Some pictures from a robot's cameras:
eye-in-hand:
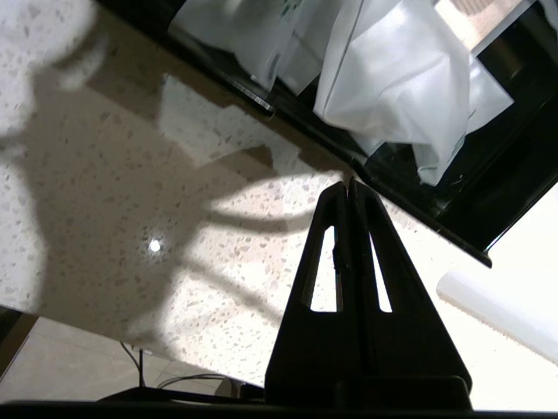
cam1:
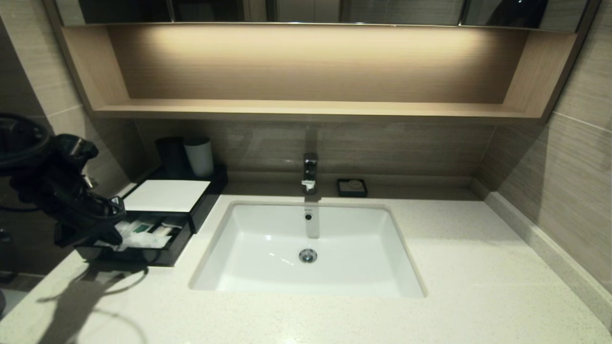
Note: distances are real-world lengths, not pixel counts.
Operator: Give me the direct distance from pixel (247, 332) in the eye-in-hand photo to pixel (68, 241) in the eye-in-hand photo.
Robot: 11.7cm
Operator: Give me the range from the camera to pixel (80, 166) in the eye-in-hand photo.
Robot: 18.7cm
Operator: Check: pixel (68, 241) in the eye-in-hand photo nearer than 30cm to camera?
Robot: Yes
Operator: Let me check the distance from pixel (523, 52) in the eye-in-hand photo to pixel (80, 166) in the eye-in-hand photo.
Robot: 21.3cm
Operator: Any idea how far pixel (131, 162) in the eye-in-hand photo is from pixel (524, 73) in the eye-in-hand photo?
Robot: 19.1cm
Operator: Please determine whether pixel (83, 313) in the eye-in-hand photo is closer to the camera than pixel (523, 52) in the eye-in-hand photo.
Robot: No
